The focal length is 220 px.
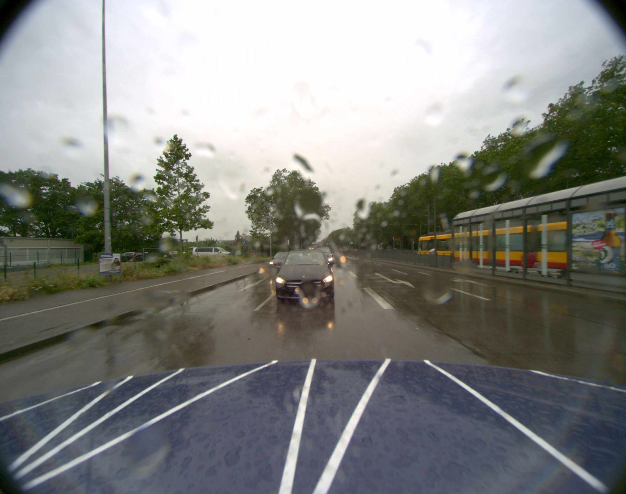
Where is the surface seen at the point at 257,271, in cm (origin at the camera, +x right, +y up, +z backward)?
(-399, -158, -1554)

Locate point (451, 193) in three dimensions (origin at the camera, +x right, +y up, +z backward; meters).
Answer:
(23.42, 9.54, -37.53)

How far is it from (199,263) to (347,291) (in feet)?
42.0

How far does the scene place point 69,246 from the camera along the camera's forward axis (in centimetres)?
3591

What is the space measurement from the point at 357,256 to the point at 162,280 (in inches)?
1154

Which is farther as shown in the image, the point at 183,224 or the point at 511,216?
the point at 183,224

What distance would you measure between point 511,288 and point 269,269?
1463 centimetres

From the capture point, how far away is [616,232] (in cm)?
580

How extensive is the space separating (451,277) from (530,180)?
26.4 m

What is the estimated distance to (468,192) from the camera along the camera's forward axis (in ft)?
116

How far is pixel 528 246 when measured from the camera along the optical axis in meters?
8.15

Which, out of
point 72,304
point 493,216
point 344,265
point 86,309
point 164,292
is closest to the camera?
point 86,309

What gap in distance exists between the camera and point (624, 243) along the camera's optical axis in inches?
223

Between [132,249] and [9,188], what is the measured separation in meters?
20.4

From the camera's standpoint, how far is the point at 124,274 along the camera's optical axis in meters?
10.2

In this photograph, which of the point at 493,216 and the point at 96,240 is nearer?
the point at 493,216

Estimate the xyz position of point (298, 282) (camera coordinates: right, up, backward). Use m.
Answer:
(-0.43, -0.90, -5.93)

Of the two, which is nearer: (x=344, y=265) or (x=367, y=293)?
(x=367, y=293)

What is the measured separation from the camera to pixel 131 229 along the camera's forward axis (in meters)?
39.1

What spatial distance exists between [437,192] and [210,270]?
41.6 m

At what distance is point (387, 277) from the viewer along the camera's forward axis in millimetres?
11771

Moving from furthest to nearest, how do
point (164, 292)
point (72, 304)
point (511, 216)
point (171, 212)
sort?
point (171, 212) > point (511, 216) > point (164, 292) > point (72, 304)

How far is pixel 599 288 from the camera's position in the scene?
6155 millimetres
